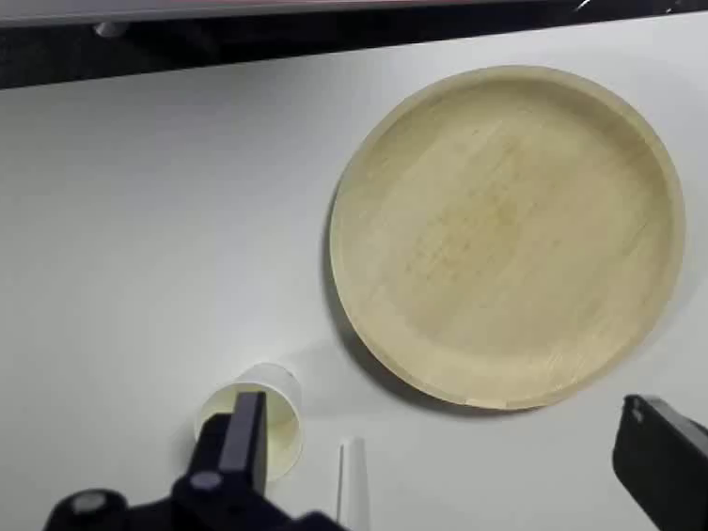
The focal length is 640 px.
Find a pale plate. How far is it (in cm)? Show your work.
Pixel: (508, 237)
Edges: (380, 362), (633, 109)
Size in the image = √((633 - 380)² + (362 - 109)²) = 358 px
Real size ≈ 24.7 cm
Distance from the camera = focal length × real size / size in the image = 640 × 24.7 / 358 = 44.2 cm
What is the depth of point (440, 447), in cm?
53.2
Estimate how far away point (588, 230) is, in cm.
48.0
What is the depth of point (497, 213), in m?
0.48
